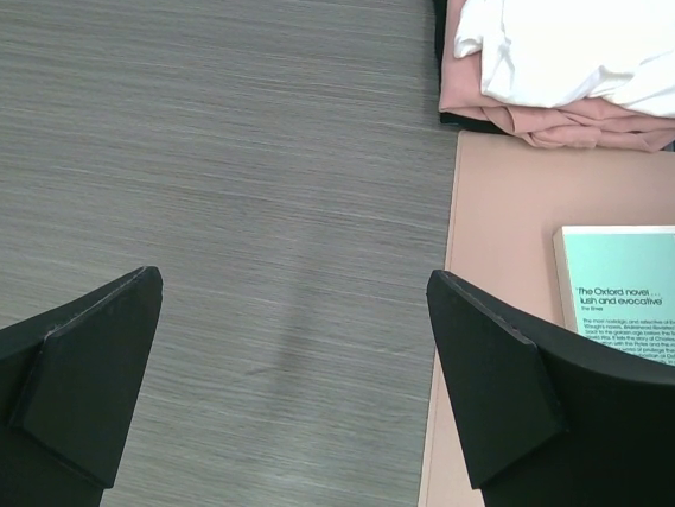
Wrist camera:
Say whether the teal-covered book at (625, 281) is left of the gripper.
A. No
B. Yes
A
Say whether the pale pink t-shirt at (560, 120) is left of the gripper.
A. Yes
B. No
B
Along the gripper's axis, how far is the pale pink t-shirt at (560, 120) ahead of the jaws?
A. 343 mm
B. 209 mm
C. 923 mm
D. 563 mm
B
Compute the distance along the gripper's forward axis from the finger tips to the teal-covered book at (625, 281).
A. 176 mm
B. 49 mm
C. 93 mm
C
